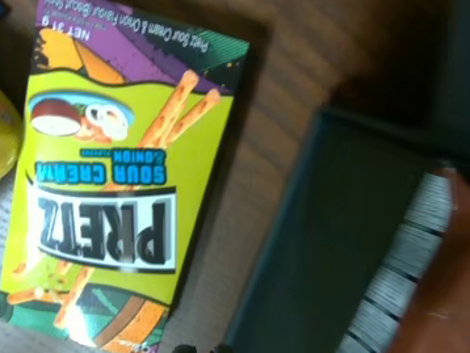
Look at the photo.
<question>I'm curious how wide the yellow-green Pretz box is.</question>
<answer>74 mm.</answer>
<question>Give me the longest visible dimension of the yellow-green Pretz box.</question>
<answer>146 mm.</answer>
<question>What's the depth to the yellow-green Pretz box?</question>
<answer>160 mm.</answer>
